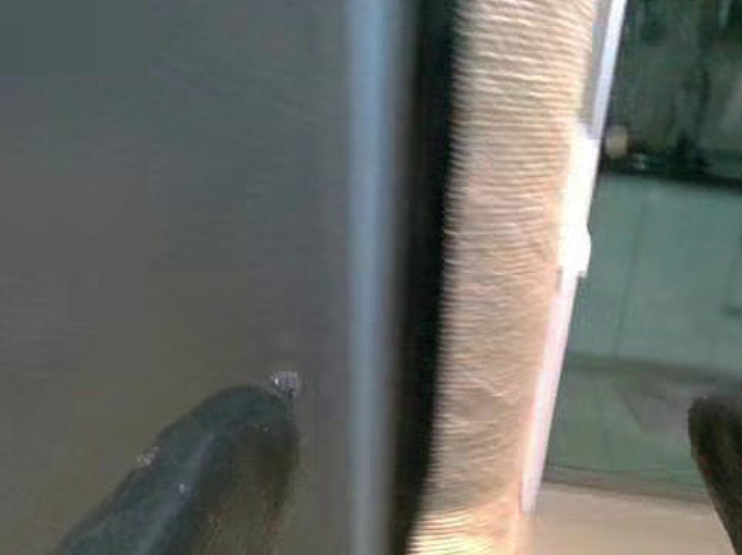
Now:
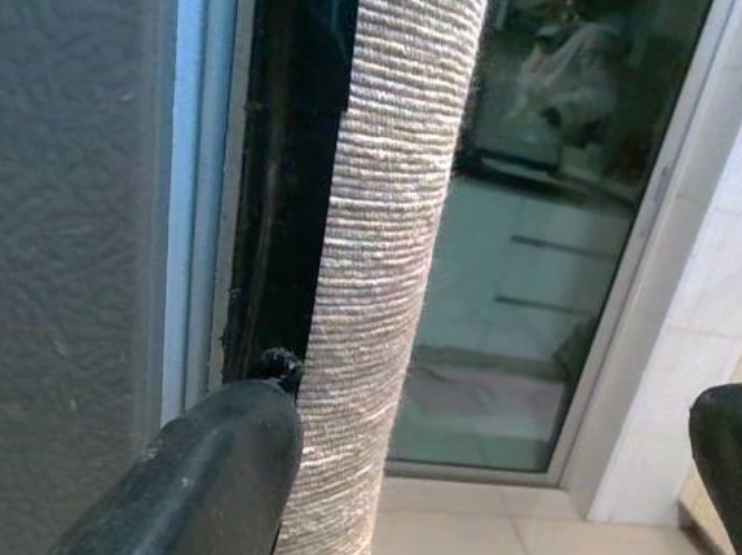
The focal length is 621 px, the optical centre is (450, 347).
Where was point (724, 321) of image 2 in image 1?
out of view
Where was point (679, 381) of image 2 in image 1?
out of view
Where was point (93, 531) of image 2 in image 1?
on the gripper
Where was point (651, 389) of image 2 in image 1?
out of view
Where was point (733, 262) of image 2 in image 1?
out of view
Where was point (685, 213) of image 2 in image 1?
out of view
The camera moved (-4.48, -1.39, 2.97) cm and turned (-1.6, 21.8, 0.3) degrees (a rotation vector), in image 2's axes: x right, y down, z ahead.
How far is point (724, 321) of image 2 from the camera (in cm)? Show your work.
Match in image 1: out of view, so can't triangulate
Estimated depth ~ 117.0 cm
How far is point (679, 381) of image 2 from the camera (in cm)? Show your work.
Match in image 1: out of view, so can't triangulate
Estimated depth ~ 123.2 cm
